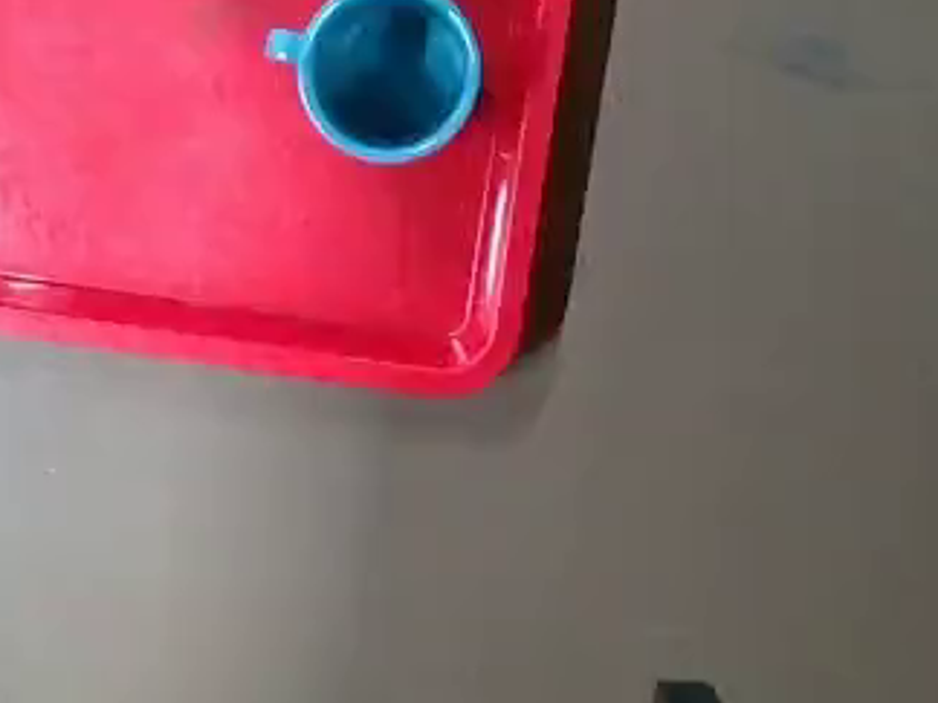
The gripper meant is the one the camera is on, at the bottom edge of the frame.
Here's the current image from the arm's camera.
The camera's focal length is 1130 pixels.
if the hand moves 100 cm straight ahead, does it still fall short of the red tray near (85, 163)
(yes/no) no
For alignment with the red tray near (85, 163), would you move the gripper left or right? left
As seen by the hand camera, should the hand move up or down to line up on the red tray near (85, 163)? up
